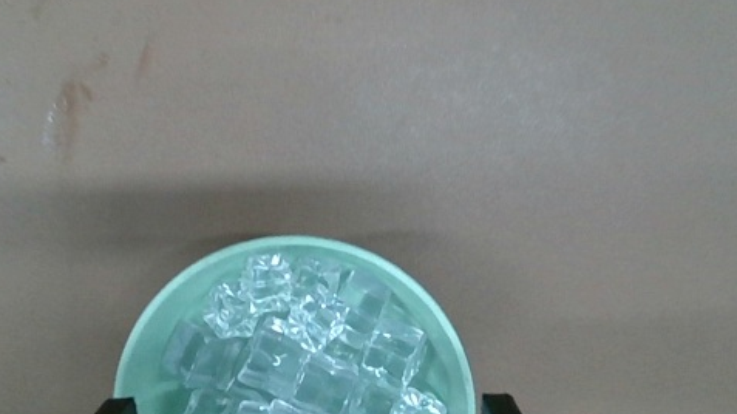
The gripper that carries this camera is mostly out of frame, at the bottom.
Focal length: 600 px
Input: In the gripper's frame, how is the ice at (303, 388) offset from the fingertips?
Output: 0.8 centimetres to the left, 3.3 centimetres down and 8.5 centimetres forward
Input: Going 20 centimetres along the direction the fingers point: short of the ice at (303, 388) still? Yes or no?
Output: no
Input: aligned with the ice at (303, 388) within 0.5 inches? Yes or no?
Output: no
